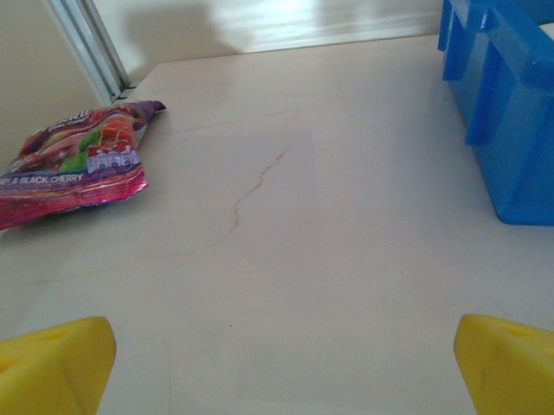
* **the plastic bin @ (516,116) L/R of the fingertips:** Right
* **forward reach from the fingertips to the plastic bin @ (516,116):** 0.10 meters
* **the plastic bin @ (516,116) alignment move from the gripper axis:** Right by 0.11 meters, then up by 0.04 meters
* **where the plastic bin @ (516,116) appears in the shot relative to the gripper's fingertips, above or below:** Above
